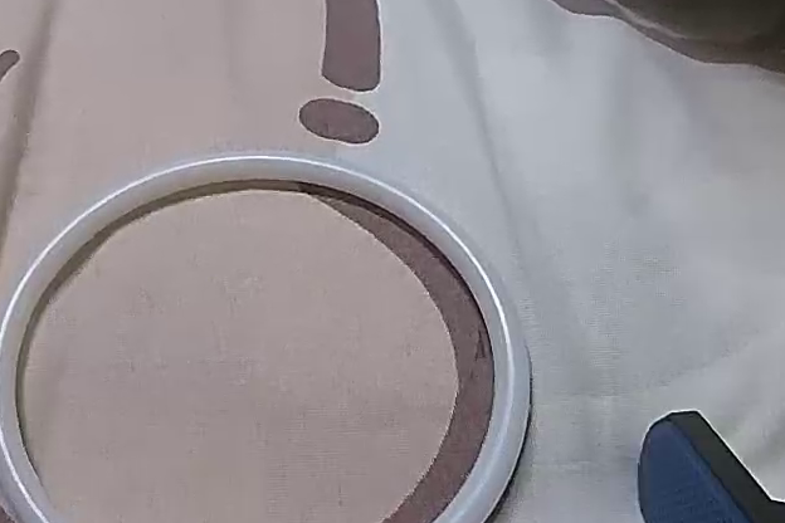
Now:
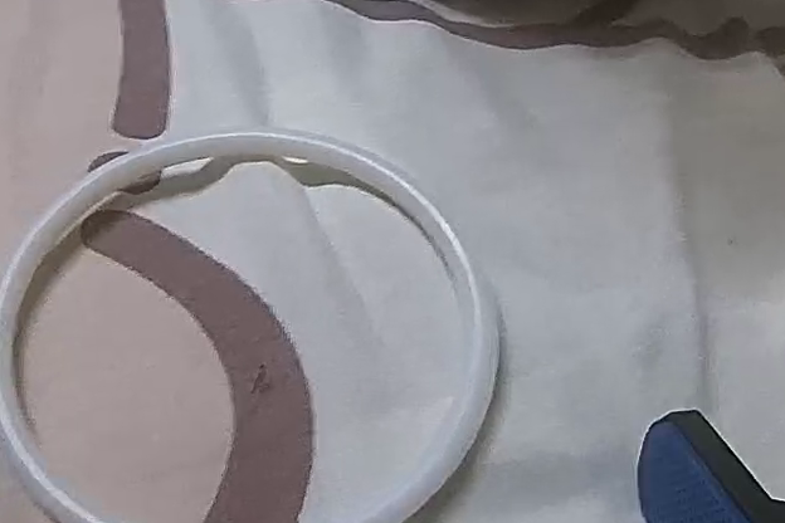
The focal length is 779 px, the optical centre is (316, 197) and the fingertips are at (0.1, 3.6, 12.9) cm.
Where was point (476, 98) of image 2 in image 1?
[673, 100]
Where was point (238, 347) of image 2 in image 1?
[459, 308]
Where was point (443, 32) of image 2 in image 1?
[636, 33]
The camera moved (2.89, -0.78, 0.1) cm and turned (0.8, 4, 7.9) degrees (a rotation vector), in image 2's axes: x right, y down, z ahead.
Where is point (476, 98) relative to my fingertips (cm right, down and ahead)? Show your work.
Match in image 1: (673, 100)
Lens distortion: too large to triangulate
Depth by eye ≈ 15.9 cm
Right of the camera = (x - centre x) · depth / focal length = (476 - 316) · 15.9 / 779 = 3.3 cm
Down from the camera = (y - centre y) · depth / focal length = (98 - 197) · 15.9 / 779 = -2.0 cm
Offset = (right, down, depth) - fingertips = (3.3, -2.0, 15.9) - (0.1, 3.6, 12.9) = (3.2, -5.6, 3.0) cm
If I closed now, would that point be between the fingertips? no
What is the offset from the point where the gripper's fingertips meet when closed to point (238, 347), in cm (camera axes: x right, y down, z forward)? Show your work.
Match in image 1: (459, 308)
Lens distortion: small
With the camera's turn undone = (459, 308) rotated by (-0.8, -4, -7.9) degrees = (418, 301)
Shift in x = 418 - 238 = 180 px
Pixels from centre = 418 - 316 = 102 px
Depth = (focal length · move right - pixels from centre · move ahead) / shift = (779 · 2.89 - 102 · 0.1) / 180 = (2251.31 - 10.2) / 180 = 2241.11 / 180 = 12.5 cm
Right of the camera = (x - centre x) · depth / focal length = (238 - 316) · 12.5 / 779 = -1.3 cm
Down from the camera = (y - centre y) · depth / focal length = (347 - 197) · 12.5 / 779 = 2.4 cm
Offset = (right, down, depth) - fingertips = (-1.3, 2.4, 12.5) - (0.1, 3.6, 12.9) = (-1.4, -1.2, -0.4) cm
If I closed now, would that point be between the fingertips? maybe
